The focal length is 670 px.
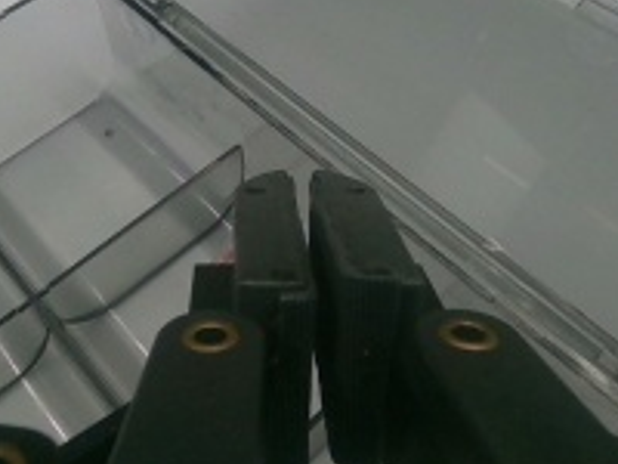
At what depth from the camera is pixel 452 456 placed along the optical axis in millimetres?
64

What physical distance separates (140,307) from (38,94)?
2.72 inches

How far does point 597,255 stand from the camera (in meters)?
0.179

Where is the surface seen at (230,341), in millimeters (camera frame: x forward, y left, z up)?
(71, 8, -11)

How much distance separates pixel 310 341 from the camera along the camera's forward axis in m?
0.077

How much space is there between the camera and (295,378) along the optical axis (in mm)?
77

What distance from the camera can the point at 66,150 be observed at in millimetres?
190

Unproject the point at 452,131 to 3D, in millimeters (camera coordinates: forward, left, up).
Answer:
(198, -41, 29)

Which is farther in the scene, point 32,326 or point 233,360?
point 32,326

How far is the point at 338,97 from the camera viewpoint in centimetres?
20.4

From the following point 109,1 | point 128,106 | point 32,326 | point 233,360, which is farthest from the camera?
point 128,106

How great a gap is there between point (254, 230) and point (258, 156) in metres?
0.074

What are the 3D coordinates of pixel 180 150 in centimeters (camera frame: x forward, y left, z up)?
(19.0, 3.7, 2.4)

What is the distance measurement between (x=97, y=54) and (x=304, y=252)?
0.131 meters

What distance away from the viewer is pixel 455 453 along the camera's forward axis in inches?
2.51

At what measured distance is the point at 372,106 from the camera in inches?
7.98

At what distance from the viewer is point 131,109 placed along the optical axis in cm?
19.7

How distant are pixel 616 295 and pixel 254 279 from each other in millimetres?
126

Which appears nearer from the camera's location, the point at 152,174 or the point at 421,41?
the point at 152,174

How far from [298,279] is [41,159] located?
0.137 m

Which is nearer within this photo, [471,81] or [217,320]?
[217,320]

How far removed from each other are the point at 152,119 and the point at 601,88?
13.3 centimetres

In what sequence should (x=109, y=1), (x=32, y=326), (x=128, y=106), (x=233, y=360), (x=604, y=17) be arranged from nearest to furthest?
1. (x=233, y=360)
2. (x=32, y=326)
3. (x=109, y=1)
4. (x=128, y=106)
5. (x=604, y=17)
